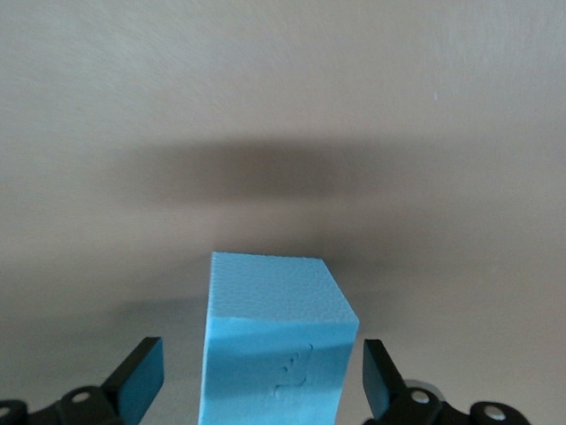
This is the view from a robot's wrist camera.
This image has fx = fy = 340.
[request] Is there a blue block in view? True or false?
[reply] true
